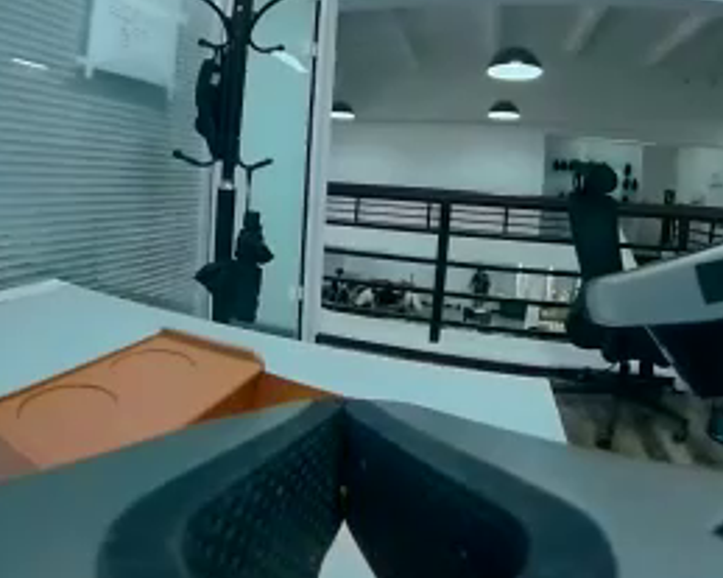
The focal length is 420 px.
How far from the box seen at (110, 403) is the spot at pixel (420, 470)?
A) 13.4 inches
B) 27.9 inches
A
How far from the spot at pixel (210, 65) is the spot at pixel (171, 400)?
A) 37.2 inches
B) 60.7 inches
A
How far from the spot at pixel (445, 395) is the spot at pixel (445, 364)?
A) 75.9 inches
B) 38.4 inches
A
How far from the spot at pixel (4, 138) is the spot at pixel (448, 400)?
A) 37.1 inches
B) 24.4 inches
A
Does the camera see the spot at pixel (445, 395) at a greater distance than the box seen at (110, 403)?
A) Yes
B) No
A
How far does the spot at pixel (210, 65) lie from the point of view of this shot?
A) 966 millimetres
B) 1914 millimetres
A
